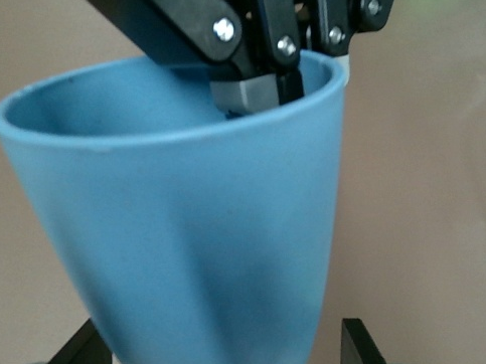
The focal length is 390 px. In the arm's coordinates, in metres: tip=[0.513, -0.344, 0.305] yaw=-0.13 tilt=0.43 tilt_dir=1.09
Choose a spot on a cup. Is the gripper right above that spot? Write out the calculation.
Cup: at (199, 252)
Where the gripper would land: (228, 324)
Error right in the image ≈ -0.013 m
Error up in the image ≈ 0.018 m
Image right, in the arm's axes = (cos(yaw), sin(yaw)) = (cos(-0.13), sin(-0.13)) = (0.992, -0.130)
Image up, in the arm's axes = (-sin(yaw), cos(yaw)) = (0.130, 0.992)
Move = error right × image right + error up × image up = -0.013 × (0.992, -0.130) + 0.018 × (0.130, 0.992) = (-0.011, 0.020) m
New position = tip + move = (0.513, -0.344) + (-0.011, 0.020) = (0.502, -0.324) m
Distance to move = √((-0.011)² + 0.020²) = 0.023 m
Lined up (within 0.02 m)? 0.023 ≥ 0.02, so no
